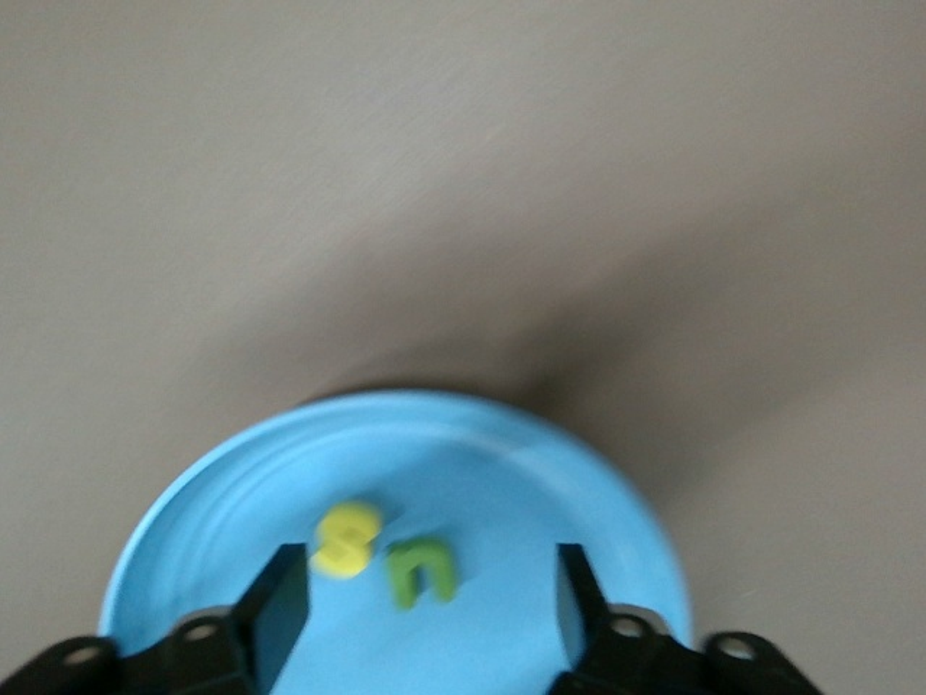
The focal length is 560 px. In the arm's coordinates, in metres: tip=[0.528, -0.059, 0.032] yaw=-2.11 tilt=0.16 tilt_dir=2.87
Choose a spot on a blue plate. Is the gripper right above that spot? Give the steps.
Blue plate: at (478, 474)
Spot straight below the gripper: (433, 508)
Error right in the image ≈ 0.016 m
Error up in the image ≈ 0.013 m
Image right, in the arm's axes = (cos(yaw), sin(yaw)) = (cos(-2.11), sin(-2.11)) = (-0.513, -0.858)
Image up, in the arm's axes = (-sin(yaw), cos(yaw)) = (0.858, -0.513)
Move = error right * image right + error up * image up = 0.016 * (-0.513, -0.858) + 0.013 * (0.858, -0.513) = (0.003, -0.020) m
New position = tip + move = (0.528, -0.059) + (0.003, -0.020) = (0.531, -0.079) m
Length of the move = sqrt(0.003^2 + (-0.020)^2) = 0.02022 m
Lined up (within 0.02 m)? 0.02022 >= 0.02, so no
